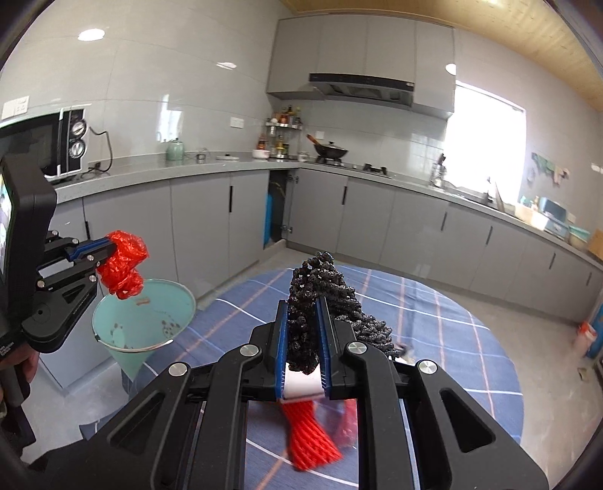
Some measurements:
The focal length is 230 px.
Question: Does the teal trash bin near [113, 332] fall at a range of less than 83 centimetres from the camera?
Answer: Yep

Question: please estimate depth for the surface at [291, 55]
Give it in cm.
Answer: It's 175.0 centimetres away.

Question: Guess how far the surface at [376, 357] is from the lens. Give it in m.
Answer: It's roughly 0.068 metres from the lens.

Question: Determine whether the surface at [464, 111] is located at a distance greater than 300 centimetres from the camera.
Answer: Nope

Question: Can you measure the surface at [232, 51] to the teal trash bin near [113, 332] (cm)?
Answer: Straight line: 211.2 centimetres.

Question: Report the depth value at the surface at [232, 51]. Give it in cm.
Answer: About 139.1 centimetres from the camera.

